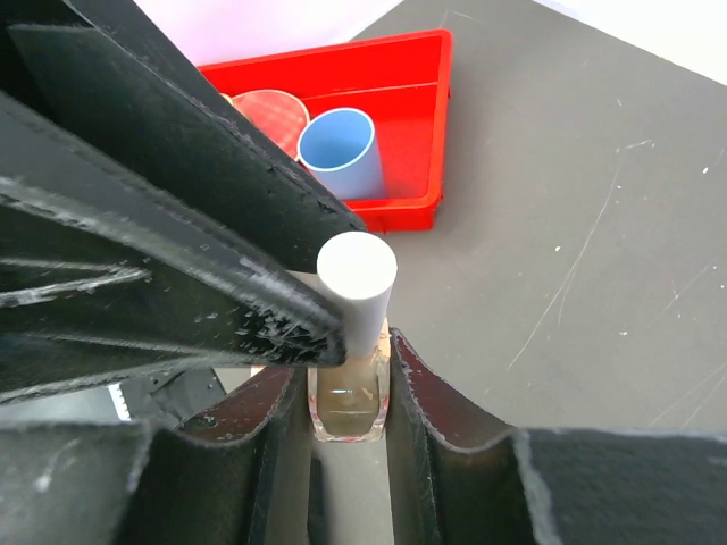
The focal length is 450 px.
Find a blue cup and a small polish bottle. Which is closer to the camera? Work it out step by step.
Blue cup: at (336, 147), depth ≈ 52.9 cm
Small polish bottle: at (357, 263), depth ≈ 8.4 cm
Comparison: 8.4 < 52.9
Closer: small polish bottle
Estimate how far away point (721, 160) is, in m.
0.496
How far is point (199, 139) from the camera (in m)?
0.083
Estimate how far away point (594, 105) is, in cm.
57.4
